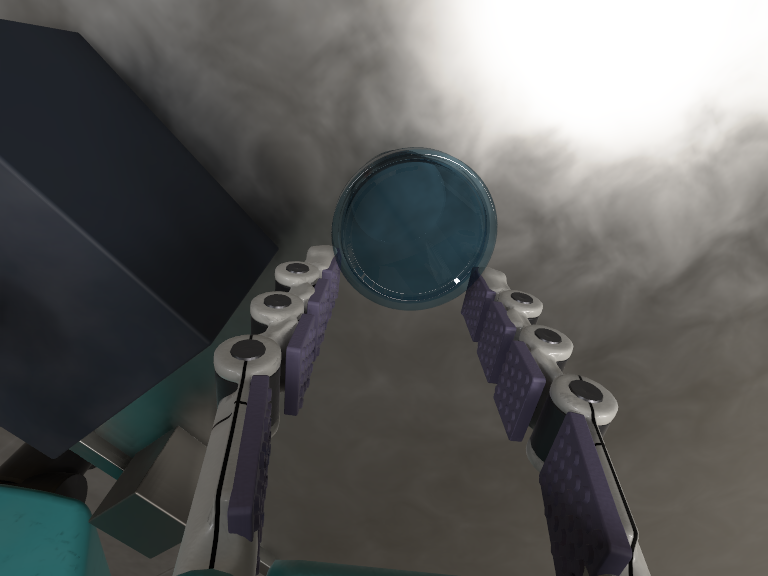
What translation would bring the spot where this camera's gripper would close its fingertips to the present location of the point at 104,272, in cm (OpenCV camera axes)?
(-13.2, -1.2, 2.6)

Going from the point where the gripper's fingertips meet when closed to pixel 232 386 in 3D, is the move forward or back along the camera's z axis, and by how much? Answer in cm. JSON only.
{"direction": "back", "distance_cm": 6.3}

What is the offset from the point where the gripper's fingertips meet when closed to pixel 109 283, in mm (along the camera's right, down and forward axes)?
(-132, -7, 28)

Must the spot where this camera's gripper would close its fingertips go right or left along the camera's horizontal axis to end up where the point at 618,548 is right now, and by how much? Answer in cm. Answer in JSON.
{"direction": "right", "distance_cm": 2.9}

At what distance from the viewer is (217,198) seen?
271 mm

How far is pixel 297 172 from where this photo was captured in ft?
0.922

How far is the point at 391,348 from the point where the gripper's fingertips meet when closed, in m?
0.205

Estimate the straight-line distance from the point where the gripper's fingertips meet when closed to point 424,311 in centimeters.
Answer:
18.4

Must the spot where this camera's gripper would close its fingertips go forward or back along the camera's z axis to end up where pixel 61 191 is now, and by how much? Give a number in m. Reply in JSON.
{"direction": "forward", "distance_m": 0.019}

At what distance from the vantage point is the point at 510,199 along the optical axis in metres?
0.286

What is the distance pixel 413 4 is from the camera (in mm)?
235

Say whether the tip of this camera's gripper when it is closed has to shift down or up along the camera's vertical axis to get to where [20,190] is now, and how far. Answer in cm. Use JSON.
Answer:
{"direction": "up", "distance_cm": 4.5}

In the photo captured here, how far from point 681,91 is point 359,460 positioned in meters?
0.409

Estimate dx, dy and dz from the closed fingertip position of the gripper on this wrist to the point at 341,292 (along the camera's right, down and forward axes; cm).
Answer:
(-4.3, -0.2, 17.5)

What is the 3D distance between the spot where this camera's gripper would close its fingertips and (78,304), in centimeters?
15.4

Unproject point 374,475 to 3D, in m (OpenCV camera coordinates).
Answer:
(-0.010, 0.202, 0.424)

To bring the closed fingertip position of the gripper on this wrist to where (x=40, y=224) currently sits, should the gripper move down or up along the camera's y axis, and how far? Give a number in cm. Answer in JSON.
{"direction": "up", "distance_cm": 3.2}

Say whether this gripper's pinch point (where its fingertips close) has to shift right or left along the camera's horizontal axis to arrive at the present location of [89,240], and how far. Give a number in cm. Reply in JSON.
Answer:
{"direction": "left", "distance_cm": 13.4}

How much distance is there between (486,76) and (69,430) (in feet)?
1.065

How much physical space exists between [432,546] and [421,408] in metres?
0.224
